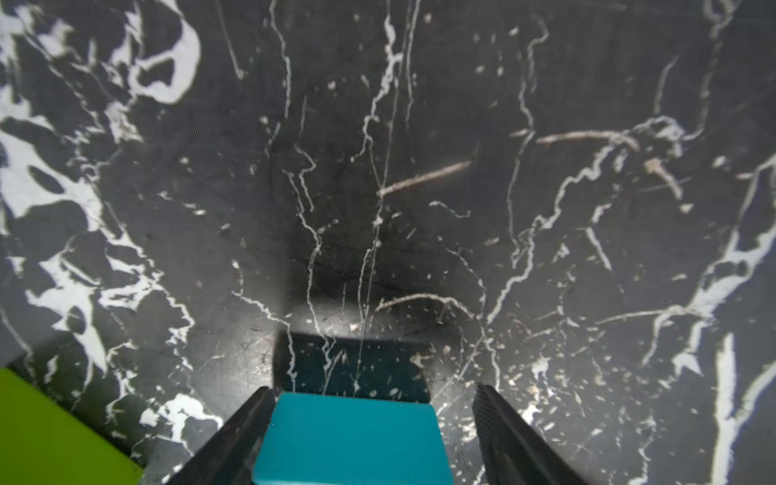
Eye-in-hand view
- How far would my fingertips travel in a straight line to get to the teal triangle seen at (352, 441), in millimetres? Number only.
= 16
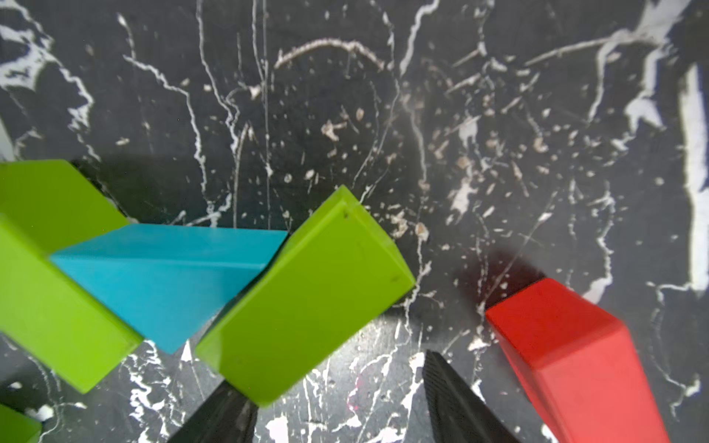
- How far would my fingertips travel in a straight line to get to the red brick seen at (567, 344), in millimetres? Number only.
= 72
